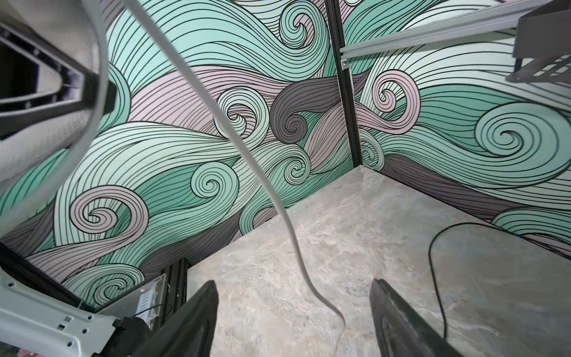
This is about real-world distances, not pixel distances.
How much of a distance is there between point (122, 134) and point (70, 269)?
0.398 m

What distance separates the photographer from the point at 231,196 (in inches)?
27.18

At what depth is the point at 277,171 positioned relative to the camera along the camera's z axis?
73.1 cm

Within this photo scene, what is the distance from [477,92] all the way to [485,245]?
0.296 meters

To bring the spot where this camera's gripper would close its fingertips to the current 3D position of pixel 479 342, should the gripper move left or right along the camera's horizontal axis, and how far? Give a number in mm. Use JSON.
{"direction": "right", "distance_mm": 289}

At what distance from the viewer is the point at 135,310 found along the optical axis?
0.572m

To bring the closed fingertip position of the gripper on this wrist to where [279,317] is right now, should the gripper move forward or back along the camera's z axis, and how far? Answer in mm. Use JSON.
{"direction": "forward", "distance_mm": 340}

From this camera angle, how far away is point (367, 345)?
0.351 metres

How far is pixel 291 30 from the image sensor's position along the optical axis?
1.956 ft

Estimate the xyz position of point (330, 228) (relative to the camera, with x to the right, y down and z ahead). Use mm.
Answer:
(109, 145, 594)

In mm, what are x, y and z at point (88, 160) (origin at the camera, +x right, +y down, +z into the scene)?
(-516, -36, 503)

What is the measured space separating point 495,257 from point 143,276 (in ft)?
3.084

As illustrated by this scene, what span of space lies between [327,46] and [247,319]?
2.489 ft

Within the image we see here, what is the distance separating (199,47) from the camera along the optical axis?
521 mm

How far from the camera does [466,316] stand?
341 mm

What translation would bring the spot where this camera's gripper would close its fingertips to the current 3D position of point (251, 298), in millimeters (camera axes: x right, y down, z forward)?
(-101, 230, 397)

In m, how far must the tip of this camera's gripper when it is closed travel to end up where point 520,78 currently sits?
0.340

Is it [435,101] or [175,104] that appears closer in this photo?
[435,101]

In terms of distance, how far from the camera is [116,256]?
603 mm

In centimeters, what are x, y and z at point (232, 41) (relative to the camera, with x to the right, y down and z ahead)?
(-16.7, -34.1, 54.6)

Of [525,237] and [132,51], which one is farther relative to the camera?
[132,51]

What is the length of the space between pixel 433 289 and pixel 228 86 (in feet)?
2.187

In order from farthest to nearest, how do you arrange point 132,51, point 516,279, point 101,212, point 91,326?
1. point 101,212
2. point 132,51
3. point 516,279
4. point 91,326

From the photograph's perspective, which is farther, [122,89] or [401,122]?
[401,122]

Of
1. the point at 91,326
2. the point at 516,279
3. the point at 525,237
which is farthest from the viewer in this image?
the point at 525,237

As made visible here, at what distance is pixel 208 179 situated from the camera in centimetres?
64.0

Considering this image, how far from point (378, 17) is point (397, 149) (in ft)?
1.144
